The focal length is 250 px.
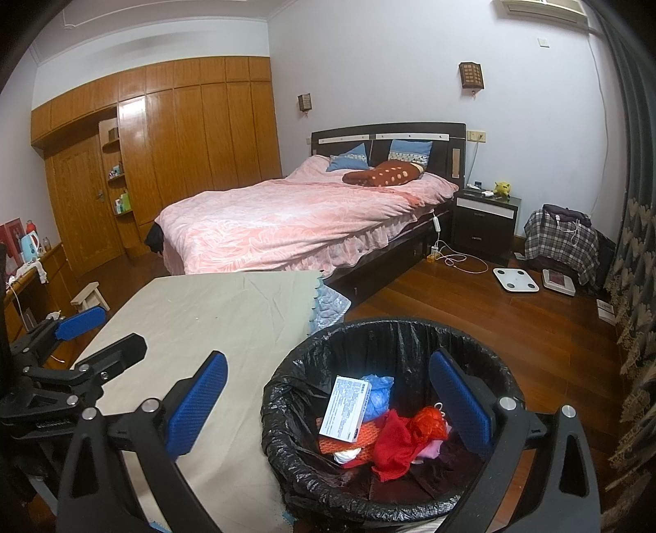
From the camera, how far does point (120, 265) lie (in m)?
2.456

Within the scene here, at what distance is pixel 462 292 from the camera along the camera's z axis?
133.0 centimetres

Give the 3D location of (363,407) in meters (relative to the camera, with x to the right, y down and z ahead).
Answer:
(0.055, 0.197, 0.352)

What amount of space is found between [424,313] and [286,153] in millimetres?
3253

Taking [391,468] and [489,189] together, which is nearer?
[391,468]

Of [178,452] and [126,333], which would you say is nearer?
[178,452]

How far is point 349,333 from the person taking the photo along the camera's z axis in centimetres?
41.4

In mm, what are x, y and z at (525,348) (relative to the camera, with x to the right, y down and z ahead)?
(930, 323, 884)

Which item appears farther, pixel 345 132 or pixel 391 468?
pixel 345 132

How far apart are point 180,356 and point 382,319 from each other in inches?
15.00

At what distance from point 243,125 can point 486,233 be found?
3.362 m

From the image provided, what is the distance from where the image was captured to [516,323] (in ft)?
3.395

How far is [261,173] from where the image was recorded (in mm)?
3499

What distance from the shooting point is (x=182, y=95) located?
2.189m

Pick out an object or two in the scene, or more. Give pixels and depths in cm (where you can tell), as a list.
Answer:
- white scale (515, 280): 134.2 cm
- white printed box (345, 408): 35.2 cm
- black liner (287, 394): 30.0 cm
- small stool (90, 297)
- dark nightstand (486, 222): 151.3 cm
- pink cover (295, 222): 103.1 cm

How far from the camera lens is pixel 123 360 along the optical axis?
4.11 inches

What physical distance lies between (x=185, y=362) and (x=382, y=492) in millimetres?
385

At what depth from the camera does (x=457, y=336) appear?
0.366 metres
